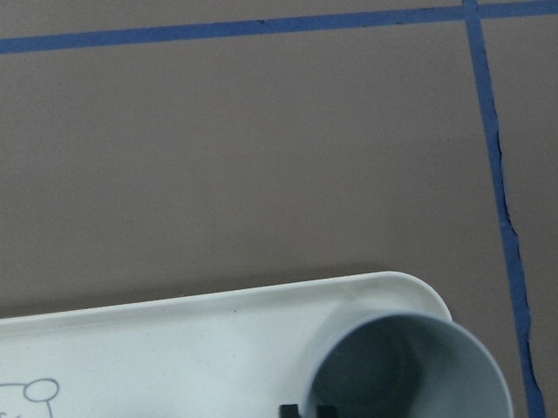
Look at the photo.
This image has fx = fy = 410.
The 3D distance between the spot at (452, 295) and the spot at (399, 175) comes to 77 millimeters.
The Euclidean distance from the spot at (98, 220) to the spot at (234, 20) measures 149 millimeters.
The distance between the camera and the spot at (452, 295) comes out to 236 millimeters.
